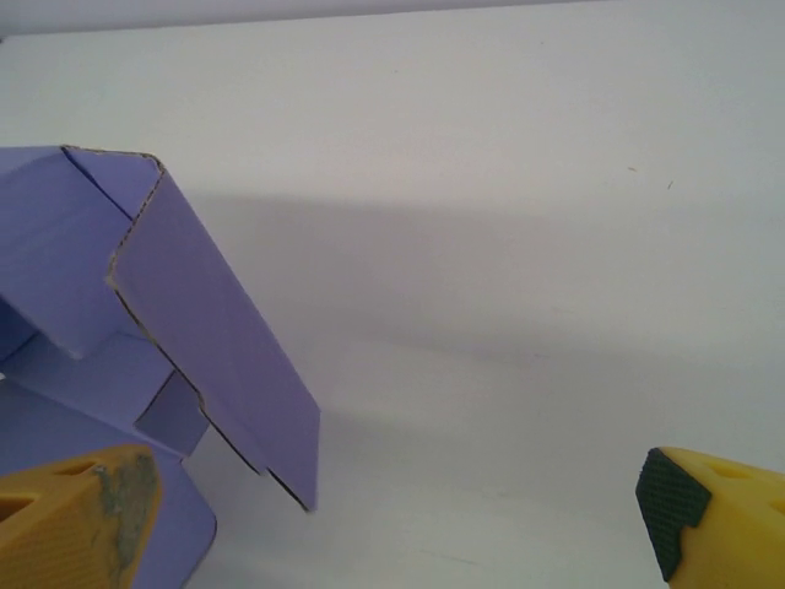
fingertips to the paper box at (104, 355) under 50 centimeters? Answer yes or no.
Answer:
yes
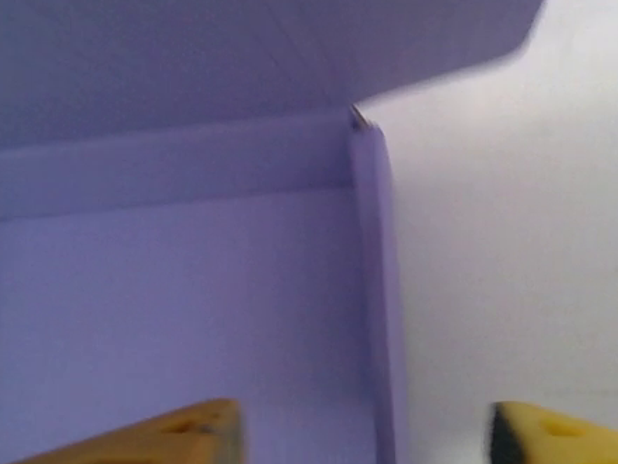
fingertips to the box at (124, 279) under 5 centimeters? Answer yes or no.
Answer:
no
